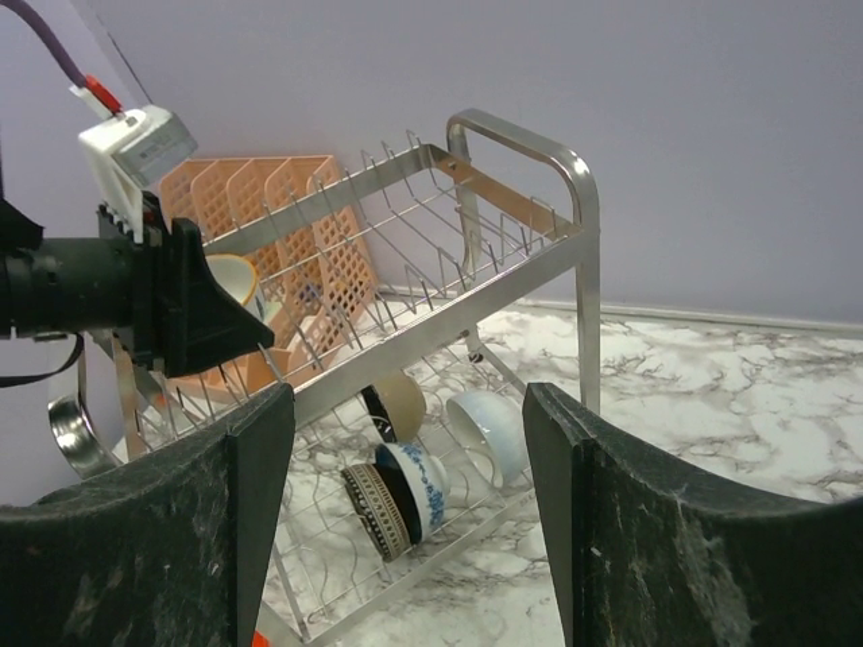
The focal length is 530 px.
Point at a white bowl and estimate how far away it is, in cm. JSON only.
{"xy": [487, 425], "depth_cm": 57.5}
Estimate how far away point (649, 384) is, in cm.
73.4
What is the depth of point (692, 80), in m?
0.598
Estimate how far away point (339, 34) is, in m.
0.708
